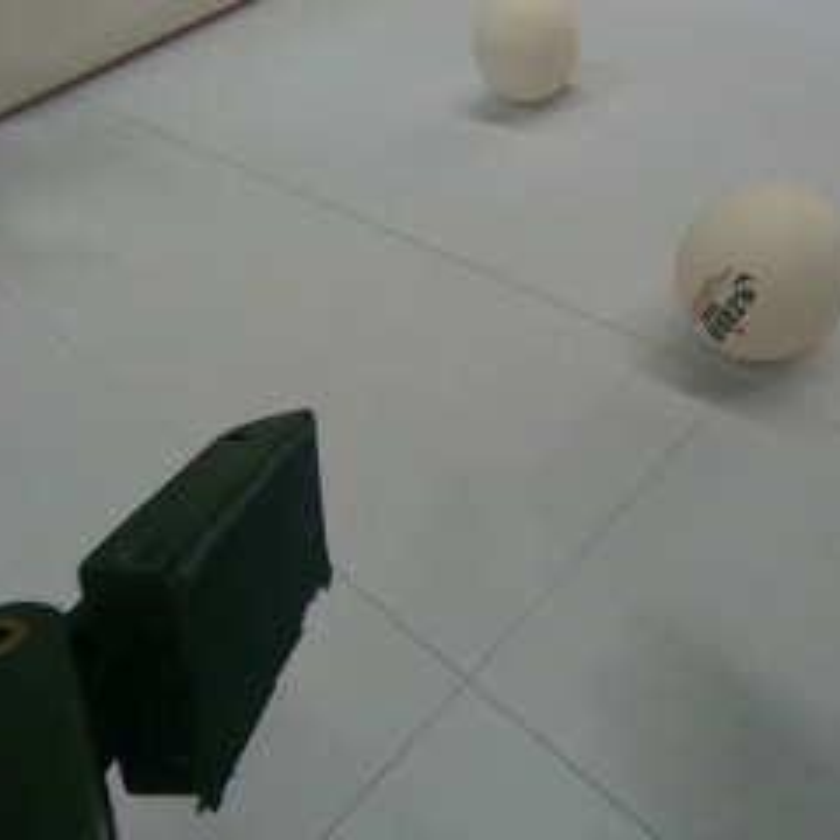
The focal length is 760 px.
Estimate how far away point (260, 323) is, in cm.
22.1
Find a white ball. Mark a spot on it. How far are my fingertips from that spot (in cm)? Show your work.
Where the fingertips would meet: pixel (598, 463), depth ≈ 11.2 cm
White ball: pixel (768, 257), depth ≈ 15.5 cm
Ahead = object depth − fingertip depth = 15.5 − 11.2 = 4.3 cm
Right of the fingertips ≈ 3.8 cm
Down from the fingertips ≈ -4.0 cm
Distance = √(ahead² + right² + down²) = √(4.3² + 3.8² + (-4.0)²) = 7.0 cm
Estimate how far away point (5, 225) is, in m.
0.285
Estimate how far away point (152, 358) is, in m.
0.217
